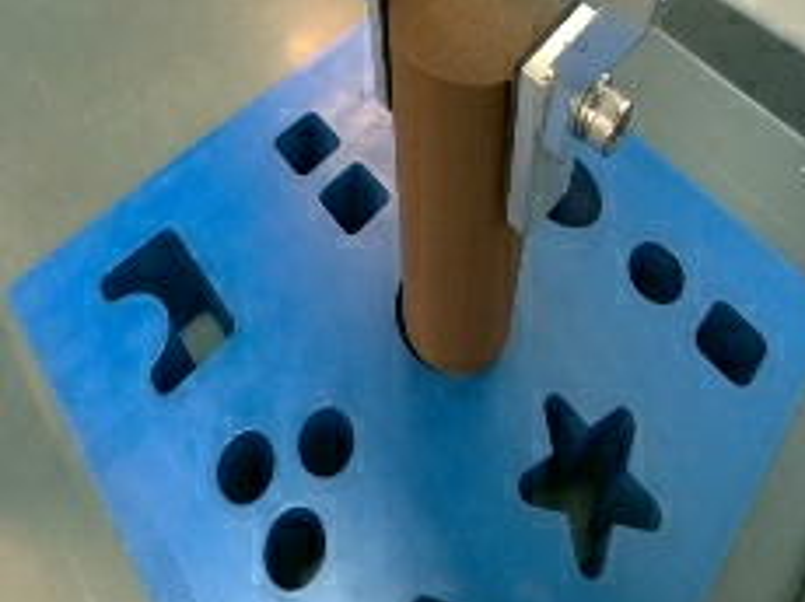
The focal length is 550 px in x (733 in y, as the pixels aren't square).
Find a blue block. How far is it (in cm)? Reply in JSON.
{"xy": [250, 288], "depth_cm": 20.6}
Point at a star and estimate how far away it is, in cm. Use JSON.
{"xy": [586, 477], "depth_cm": 22.6}
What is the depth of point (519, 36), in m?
0.117
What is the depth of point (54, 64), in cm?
32.9
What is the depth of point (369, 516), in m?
0.171
